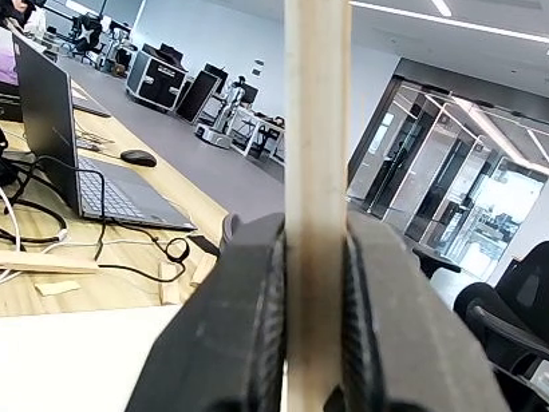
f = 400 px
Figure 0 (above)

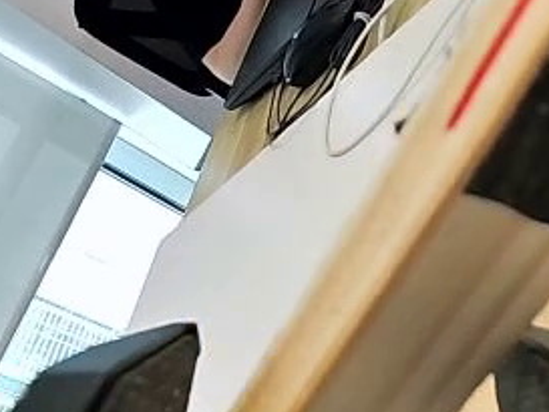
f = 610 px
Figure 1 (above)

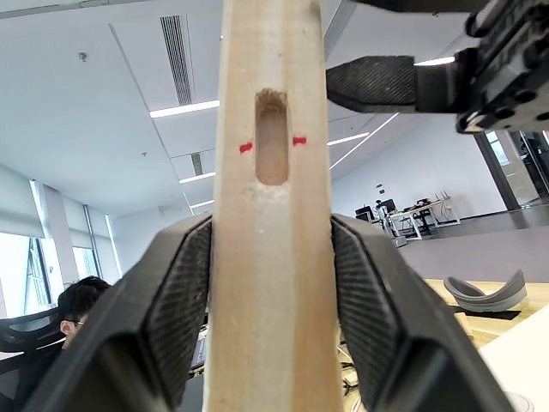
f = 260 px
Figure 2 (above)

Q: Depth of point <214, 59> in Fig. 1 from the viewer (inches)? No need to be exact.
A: 53
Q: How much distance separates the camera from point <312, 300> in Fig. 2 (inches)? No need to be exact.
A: 3
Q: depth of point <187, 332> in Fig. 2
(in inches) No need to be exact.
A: 3
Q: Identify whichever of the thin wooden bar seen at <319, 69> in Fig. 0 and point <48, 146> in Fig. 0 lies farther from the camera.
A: point <48, 146> in Fig. 0
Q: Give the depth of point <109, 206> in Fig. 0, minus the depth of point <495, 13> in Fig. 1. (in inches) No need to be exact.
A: 30
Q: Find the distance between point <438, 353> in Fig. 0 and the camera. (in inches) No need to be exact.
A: 2
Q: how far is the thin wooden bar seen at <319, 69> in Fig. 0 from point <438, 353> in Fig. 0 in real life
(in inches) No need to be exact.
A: 2
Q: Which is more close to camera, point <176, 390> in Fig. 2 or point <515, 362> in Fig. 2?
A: point <176, 390> in Fig. 2
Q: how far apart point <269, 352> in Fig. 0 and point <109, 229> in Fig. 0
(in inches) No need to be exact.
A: 29
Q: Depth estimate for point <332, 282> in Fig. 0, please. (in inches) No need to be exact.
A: 3
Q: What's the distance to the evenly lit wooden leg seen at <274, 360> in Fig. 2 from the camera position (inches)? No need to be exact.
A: 3
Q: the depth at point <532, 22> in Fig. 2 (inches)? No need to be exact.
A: 3
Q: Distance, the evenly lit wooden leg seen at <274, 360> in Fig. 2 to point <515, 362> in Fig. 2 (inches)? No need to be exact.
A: 23
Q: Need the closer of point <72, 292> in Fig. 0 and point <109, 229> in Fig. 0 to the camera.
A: point <72, 292> in Fig. 0
